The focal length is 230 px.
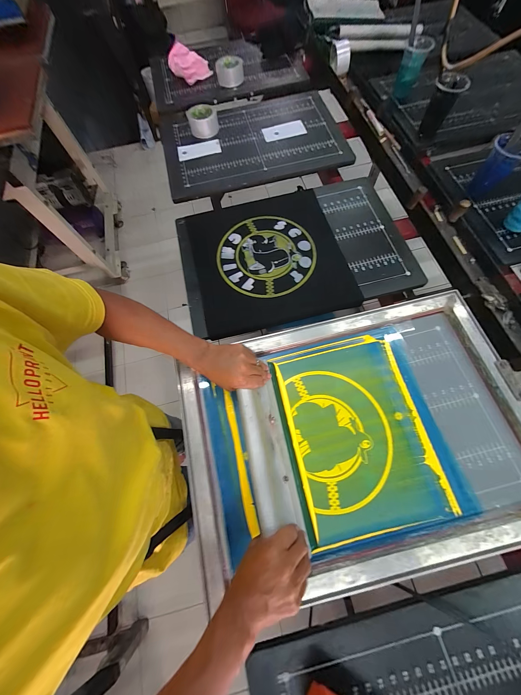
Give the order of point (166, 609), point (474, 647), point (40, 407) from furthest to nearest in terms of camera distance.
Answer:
1. point (166, 609)
2. point (474, 647)
3. point (40, 407)

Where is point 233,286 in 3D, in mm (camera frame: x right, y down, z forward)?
(-71, -158, 611)

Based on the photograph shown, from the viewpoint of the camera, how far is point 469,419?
474mm

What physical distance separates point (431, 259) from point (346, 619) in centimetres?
201.0

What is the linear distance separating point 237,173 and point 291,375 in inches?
27.77

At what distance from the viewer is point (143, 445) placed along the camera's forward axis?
344mm

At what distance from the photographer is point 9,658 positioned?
14.5cm

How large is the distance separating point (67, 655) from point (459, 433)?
618 mm

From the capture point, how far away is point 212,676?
0.848 feet

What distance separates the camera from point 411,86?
0.86 m

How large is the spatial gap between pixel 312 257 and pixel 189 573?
1578 millimetres

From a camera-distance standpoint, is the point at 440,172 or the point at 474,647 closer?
the point at 474,647

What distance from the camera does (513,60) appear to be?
2.950 ft

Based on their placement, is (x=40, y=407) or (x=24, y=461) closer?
(x=24, y=461)

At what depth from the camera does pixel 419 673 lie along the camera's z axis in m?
0.36

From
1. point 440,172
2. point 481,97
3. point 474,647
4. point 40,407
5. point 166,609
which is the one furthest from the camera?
point 166,609

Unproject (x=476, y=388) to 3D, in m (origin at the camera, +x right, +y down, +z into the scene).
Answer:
(0.457, 0.087, 0.497)

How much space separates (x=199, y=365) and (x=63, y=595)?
0.928 feet

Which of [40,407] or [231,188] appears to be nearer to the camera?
[40,407]

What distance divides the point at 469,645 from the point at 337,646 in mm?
206

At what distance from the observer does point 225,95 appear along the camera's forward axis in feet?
3.12

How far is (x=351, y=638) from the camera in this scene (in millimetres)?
378

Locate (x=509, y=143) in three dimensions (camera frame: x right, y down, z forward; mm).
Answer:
(628, -513, 589)
